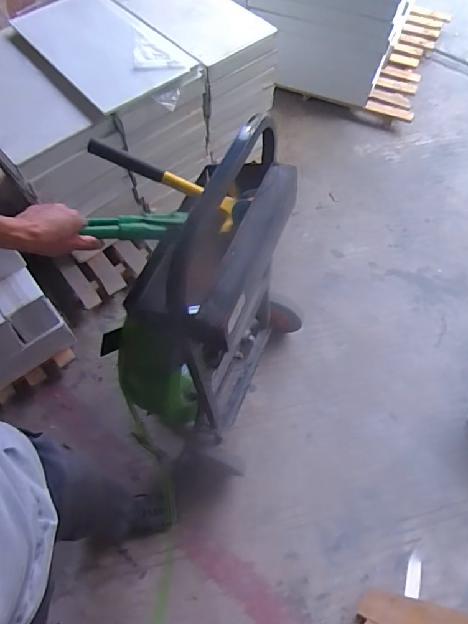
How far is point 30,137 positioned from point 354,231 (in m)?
1.316

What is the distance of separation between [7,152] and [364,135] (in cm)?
169.5

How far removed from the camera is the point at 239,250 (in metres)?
0.772

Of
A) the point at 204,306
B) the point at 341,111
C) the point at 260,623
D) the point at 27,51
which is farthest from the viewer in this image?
the point at 341,111

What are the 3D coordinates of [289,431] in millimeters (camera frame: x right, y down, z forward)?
(189, 411, 1504)

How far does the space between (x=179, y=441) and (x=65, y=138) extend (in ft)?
3.396

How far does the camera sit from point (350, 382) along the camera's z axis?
1569 millimetres

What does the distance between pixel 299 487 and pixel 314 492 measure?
1.97 inches

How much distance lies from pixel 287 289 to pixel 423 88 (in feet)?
4.905

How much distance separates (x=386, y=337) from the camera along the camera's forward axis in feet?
5.408

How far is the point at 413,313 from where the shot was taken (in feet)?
5.619

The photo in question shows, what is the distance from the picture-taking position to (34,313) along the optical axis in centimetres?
135.8

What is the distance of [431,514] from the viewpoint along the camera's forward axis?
1.364m

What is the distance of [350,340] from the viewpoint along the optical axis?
164.9 cm

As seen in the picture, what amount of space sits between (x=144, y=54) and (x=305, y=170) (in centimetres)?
92.2

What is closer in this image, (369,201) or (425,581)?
(425,581)

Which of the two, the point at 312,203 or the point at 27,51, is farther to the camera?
the point at 312,203

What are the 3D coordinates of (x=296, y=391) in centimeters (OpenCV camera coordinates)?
(22.2, 28.2, 155.9)

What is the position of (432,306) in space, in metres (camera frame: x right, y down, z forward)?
(0.781, -0.023, 1.721)

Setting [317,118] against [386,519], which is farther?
[317,118]

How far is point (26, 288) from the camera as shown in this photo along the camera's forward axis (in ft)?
4.416

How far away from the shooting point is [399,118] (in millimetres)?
2228

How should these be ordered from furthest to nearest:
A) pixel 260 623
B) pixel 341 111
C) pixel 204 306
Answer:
1. pixel 341 111
2. pixel 260 623
3. pixel 204 306
